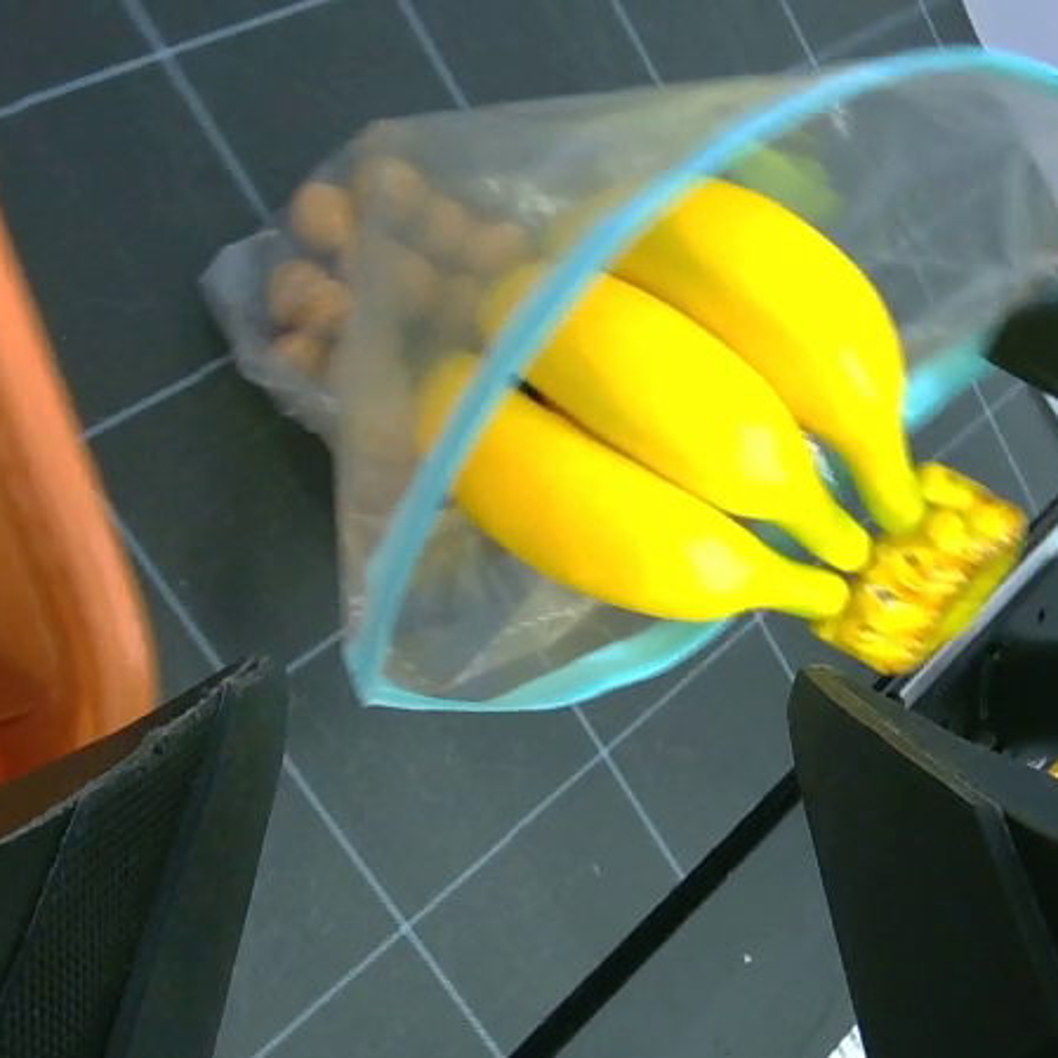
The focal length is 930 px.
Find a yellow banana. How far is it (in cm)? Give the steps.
Location: (627, 366)
Opposite edges: (683, 486), (756, 376)
Size in pixels = √((756 − 683)² + (486 − 376)²) = 132 px
Physical size ≈ 2.9 cm
Distance = focal length × physical size ÷ size in pixels = 930 × 2.9 ÷ 132 = 20.4 cm
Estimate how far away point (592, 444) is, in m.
0.218
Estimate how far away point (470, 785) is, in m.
0.371
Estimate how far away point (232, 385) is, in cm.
34.3
